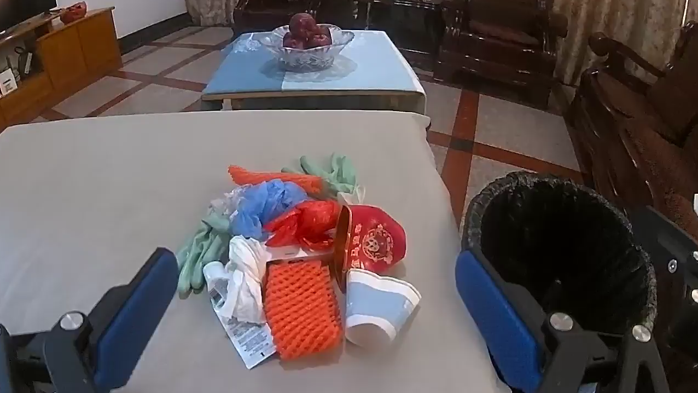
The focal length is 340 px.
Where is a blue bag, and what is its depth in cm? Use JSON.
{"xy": [269, 203], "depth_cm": 39.7}
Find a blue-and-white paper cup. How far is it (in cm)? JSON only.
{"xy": [379, 312], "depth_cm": 29.9}
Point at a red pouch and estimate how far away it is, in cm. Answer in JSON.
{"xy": [373, 241], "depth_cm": 38.2}
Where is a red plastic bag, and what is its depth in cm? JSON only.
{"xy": [308, 225], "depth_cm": 37.9}
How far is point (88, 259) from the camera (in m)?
0.39
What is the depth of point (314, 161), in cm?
57.5
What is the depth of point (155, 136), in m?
0.66
